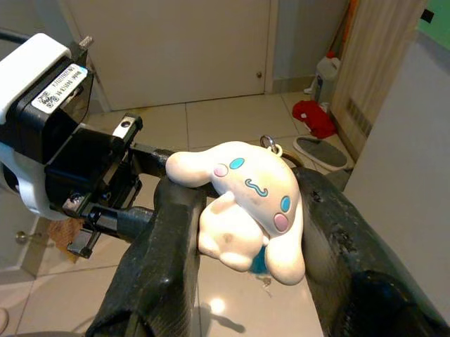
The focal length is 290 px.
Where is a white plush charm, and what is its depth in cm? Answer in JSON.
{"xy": [256, 212], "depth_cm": 8.7}
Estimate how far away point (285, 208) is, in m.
0.08
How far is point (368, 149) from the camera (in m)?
0.81
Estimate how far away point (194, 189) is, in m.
0.10
